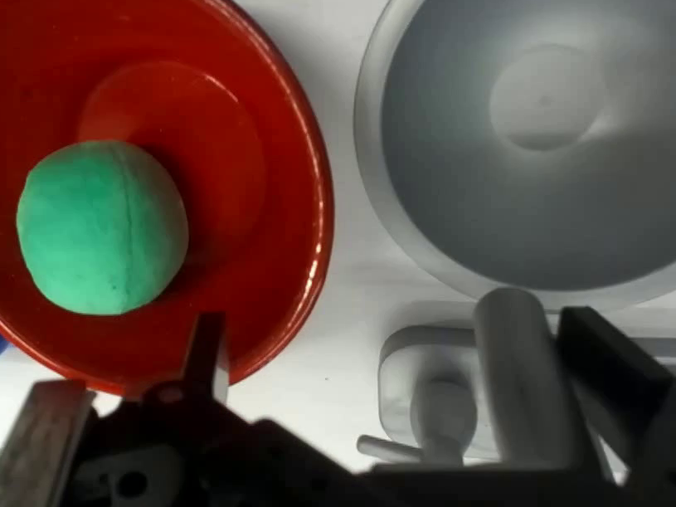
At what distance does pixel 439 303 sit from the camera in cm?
27.7

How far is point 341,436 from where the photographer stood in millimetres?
309

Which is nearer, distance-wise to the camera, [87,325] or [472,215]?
[87,325]

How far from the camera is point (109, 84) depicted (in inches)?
10.14

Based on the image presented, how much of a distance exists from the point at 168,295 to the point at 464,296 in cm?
13.0

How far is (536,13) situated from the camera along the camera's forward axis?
272 mm

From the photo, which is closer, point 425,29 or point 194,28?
point 194,28

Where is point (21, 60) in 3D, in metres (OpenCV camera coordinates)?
(-0.125, -0.076, 0.232)

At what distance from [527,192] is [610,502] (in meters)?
0.212

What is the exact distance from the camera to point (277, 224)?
24.4 cm

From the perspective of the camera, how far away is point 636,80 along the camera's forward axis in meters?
0.266

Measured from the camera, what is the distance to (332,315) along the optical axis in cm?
28.9

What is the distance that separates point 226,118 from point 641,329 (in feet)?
0.662

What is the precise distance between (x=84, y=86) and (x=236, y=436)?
212 millimetres

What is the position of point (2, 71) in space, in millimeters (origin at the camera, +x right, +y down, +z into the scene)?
(-132, -71, 230)

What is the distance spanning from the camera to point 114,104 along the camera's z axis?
260mm

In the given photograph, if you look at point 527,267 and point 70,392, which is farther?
point 527,267

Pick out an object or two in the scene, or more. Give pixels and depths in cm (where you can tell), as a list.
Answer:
- tap (525, 376)
- sink (584, 227): 27.0 cm
